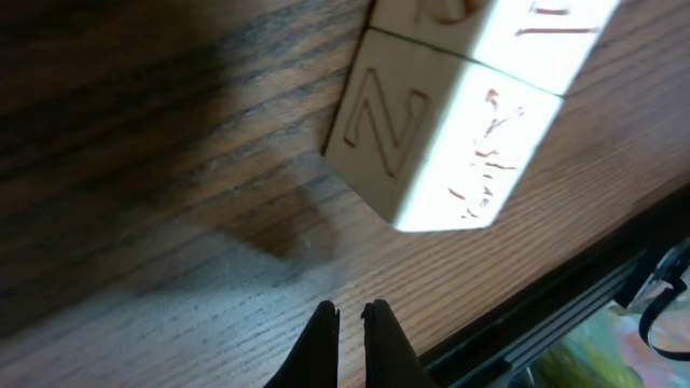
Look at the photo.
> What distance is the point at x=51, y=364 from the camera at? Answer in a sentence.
I'd estimate 7.5 cm.
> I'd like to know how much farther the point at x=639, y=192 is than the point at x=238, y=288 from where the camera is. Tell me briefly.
12.9 cm.
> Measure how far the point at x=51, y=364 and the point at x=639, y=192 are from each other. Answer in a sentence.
It comes to 29.1 cm.
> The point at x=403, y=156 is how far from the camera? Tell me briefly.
Roughly 6.0 cm from the viewpoint.
